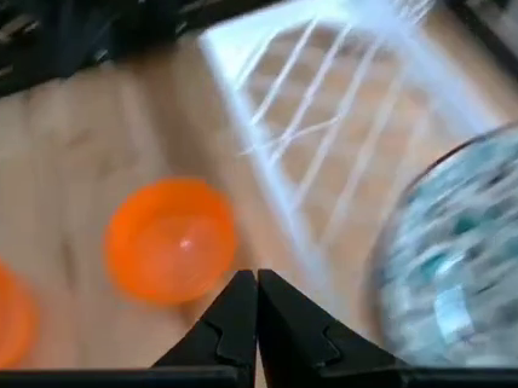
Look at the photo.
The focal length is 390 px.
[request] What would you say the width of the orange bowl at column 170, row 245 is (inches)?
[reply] 4.7 inches.
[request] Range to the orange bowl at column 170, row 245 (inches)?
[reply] 15.5 inches.
